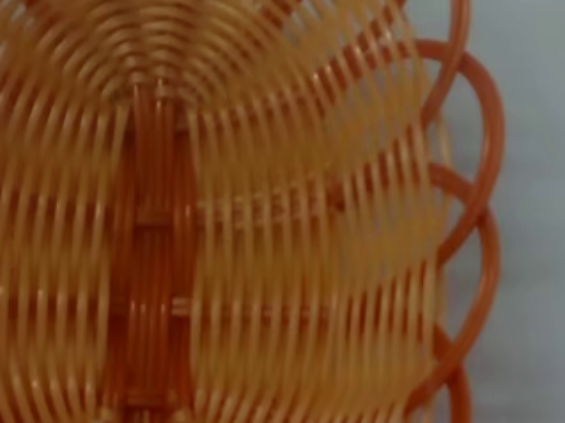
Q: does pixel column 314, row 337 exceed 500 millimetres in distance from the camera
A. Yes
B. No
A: B
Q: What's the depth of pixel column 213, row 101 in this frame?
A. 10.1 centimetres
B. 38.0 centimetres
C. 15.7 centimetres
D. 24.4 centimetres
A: D
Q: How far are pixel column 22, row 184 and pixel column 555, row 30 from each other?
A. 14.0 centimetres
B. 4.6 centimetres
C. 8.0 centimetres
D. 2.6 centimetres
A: A
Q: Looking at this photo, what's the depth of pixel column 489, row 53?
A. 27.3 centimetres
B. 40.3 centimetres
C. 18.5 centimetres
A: A
